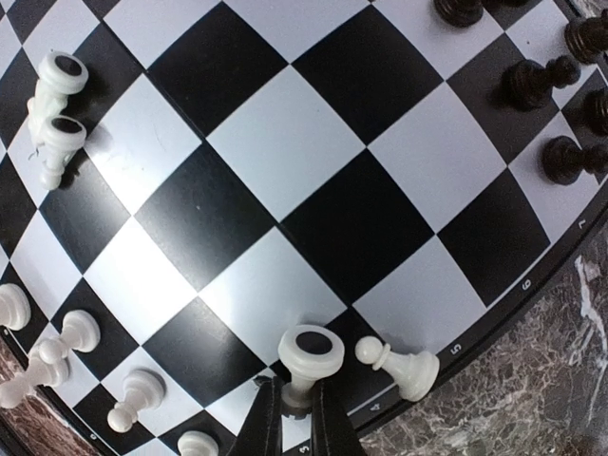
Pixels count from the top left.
[INFO] the spot at (163, 134) distance from viewpoint: 3.4 inches
[INFO] closest to lens, the spot at (432, 437) or the toppled pawn seen at (404, 370): the toppled pawn seen at (404, 370)
[INFO] range to the spot at (432, 29): 3.1 inches
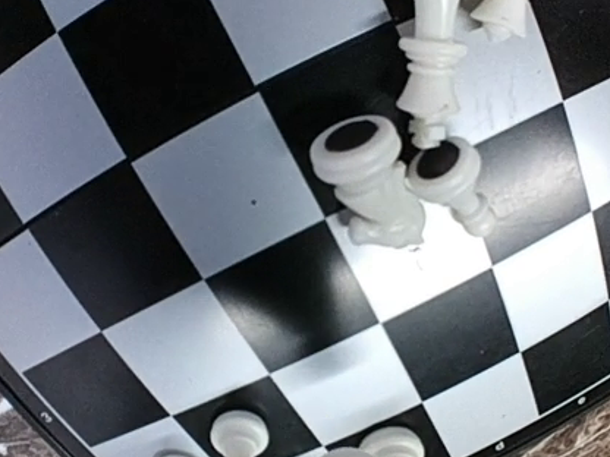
[INFO] the board seen at (100, 54) distance from viewpoint: 3.7 inches
[INFO] range to the spot at (192, 327): 4.7 inches
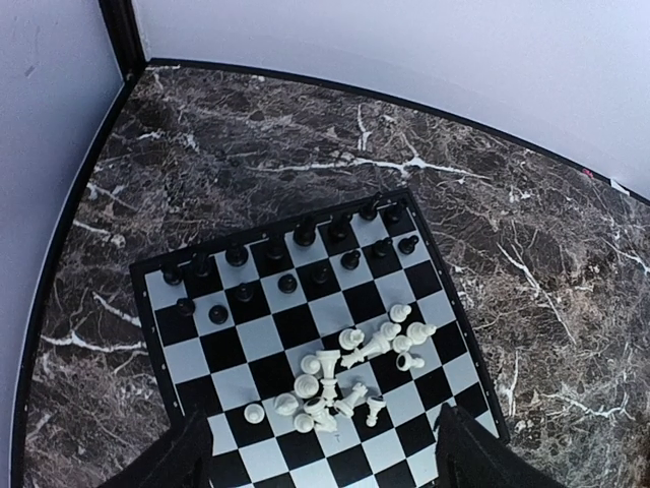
[INFO] the board seen at (204, 356) distance from viewpoint: 10.3 inches
[INFO] range to the spot at (424, 380): 11.1 inches
